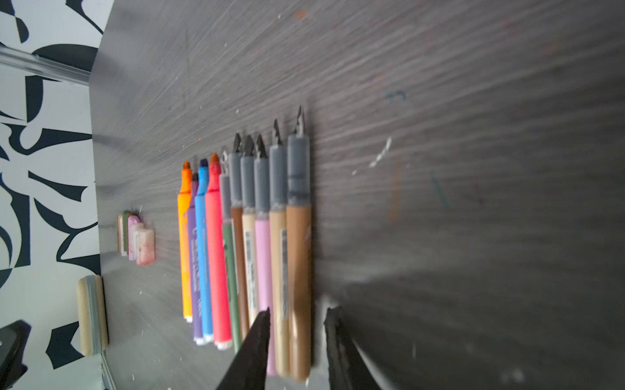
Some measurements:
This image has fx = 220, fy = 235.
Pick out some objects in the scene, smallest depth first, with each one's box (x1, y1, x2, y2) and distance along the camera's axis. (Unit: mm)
1. purple marker: [254, 134, 276, 376]; 117 mm
2. red marker: [205, 154, 232, 350]; 143 mm
3. blue marker: [195, 159, 214, 342]; 156 mm
4. purple marker: [187, 173, 207, 345]; 164 mm
5. orange marker: [178, 162, 192, 323]; 177 mm
6. pink eraser: [135, 229, 155, 266]; 267 mm
7. pink eraser: [128, 217, 144, 261]; 296 mm
8. beige sponge block: [76, 275, 108, 356]; 525 mm

